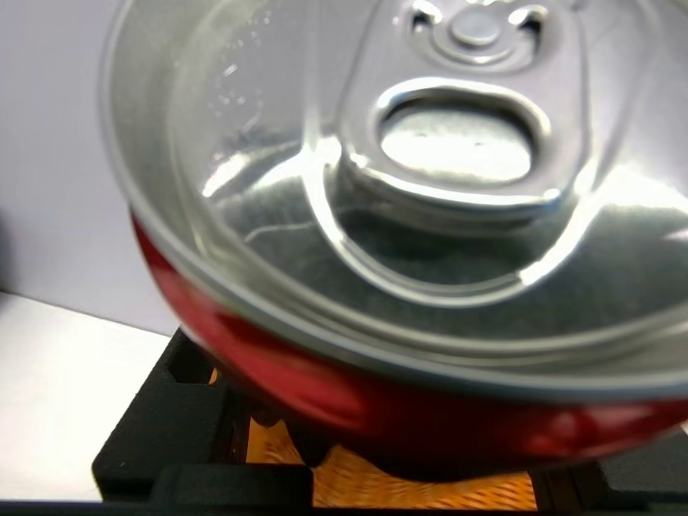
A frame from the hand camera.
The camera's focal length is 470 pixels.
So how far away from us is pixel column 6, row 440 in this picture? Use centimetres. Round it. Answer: approx. 33 centimetres
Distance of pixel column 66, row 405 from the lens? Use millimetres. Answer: approx. 357 millimetres
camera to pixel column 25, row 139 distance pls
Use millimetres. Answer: approx. 327 millimetres
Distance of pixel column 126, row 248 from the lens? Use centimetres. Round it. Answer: approx. 37 centimetres
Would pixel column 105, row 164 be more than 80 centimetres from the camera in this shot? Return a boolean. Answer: false
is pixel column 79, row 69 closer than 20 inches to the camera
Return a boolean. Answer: true
